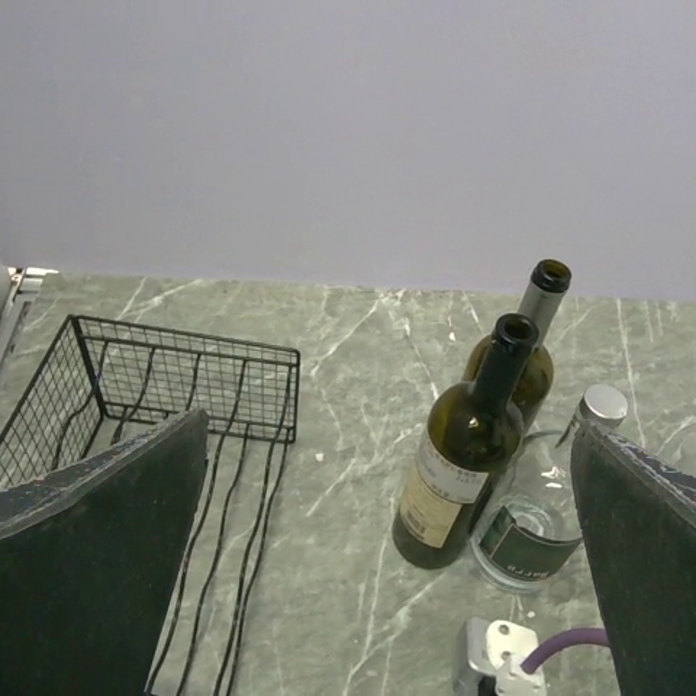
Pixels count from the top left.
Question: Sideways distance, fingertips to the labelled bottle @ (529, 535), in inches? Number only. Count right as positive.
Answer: +4.0

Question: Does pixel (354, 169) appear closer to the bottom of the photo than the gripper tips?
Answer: no

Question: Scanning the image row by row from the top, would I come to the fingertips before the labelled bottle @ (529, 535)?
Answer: yes

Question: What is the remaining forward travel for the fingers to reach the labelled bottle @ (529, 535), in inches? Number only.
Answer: 5.1

